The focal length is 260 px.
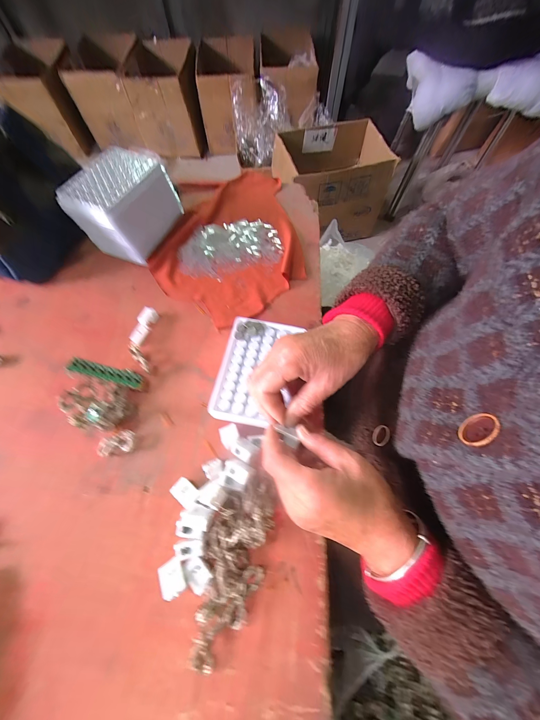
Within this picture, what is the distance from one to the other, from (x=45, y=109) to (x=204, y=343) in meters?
1.607

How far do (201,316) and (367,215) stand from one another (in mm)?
982

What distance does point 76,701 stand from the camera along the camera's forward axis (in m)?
0.225

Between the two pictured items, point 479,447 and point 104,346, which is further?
point 104,346

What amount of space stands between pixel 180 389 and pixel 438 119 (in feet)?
4.165

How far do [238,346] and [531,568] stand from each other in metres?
0.289

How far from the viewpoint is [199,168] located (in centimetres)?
133.4

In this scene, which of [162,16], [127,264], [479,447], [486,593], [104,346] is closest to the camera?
[479,447]

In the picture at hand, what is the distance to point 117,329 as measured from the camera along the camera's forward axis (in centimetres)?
37.7

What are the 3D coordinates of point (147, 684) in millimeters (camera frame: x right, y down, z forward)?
(-109, 288, 230)

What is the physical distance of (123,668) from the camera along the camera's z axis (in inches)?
9.13

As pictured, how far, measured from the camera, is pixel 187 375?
341 mm

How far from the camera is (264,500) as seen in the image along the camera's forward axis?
259mm

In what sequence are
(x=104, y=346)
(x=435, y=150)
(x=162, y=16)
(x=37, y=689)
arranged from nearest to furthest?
(x=37, y=689), (x=104, y=346), (x=162, y=16), (x=435, y=150)

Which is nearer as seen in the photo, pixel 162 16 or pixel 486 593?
pixel 486 593

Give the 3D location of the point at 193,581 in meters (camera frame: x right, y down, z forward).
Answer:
(-0.073, 0.212, 0.247)

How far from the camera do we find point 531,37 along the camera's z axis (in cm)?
73.4

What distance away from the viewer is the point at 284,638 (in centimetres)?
24.0

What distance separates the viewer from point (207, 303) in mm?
386

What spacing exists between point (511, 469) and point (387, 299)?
0.520 ft

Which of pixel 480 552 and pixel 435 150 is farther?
pixel 435 150

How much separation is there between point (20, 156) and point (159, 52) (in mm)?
1246

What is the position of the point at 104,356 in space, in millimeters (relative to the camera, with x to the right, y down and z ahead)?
(-231, -5, 360)
